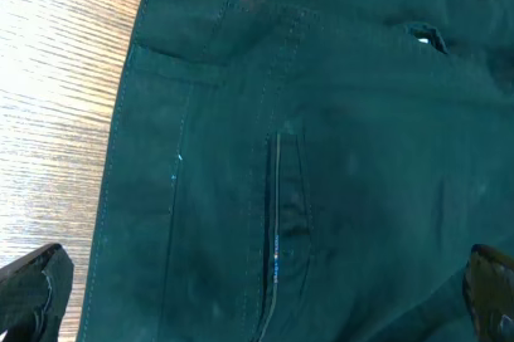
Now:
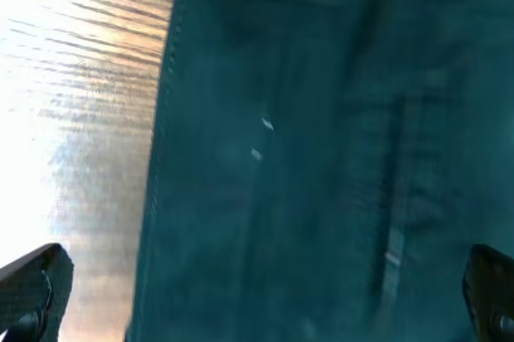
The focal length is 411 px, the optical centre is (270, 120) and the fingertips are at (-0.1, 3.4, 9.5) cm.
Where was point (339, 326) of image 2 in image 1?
[238, 308]
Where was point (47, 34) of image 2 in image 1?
[41, 104]
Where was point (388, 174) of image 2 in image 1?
[267, 193]
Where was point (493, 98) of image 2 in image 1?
[331, 142]
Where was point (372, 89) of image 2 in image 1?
[250, 135]
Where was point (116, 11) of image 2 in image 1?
[86, 90]
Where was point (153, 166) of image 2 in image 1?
[103, 188]
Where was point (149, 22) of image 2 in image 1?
[105, 96]
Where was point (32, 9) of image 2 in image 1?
[33, 89]
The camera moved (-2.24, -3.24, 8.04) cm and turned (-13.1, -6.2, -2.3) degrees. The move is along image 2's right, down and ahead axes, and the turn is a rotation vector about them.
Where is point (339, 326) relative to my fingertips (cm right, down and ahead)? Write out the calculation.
In image 1: (238, 308)
Lens distortion: small
Without the rotation = (238, 308) rotated by (13.1, 6.2, 2.3) degrees = (278, 203)
Shift in y = 203 - 326 = -123 px
Pixels from centre = 203 - 120 = 83 px
Depth = (focal length * move down - pixels from centre * move ahead) / shift = (411 * (-3.24) - 83 * 8.04) / (-123) = (-1331.64 - 667.32) / (-123) = -1998.96 / (-123) = 16.3 cm
Right of the camera = (x - centre x) * depth / focal length = (339 - 270) * 16.3 / 411 = 2.7 cm
Down from the camera = (y - centre y) * depth / focal length = (326 - 120) * 16.3 / 411 = 8.2 cm
Offset = (right, down, depth) - fingertips = (2.7, 8.2, 16.3) - (-0.1, 3.4, 9.5) = (2.8, 4.8, 6.8) cm
Is that point where the fingertips would close? no
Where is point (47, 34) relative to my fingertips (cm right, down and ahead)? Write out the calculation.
In image 1: (41, 104)
Lens distortion: small
Without the rotation = (41, 104) rotated by (13.1, 6.2, 2.3) degrees = (92, 2)
Shift in x = 92 - 47 = 45 px
Pixels from centre = 92 - 270 = -178 px
Depth = (focal length * move right - pixels from centre * move ahead) / shift = (411 * (-2.24) - (-178) * 8.04) / 45 = (-920.64 - (-1431.12)) / 45 = 510.48 / 45 = 11.3 cm
Right of the camera = (x - centre x) * depth / focal length = (47 - 270) * 11.3 / 411 = -6.1 cm
Down from the camera = (y - centre y) * depth / focal length = (34 - 120) * 11.3 / 411 = -2.4 cm
Offset = (right, down, depth) - fingertips = (-6.1, -2.4, 11.3) - (-0.1, 3.4, 9.5) = (-6.0, -5.8, 1.8) cm
Is that point where the fingertips would close? no
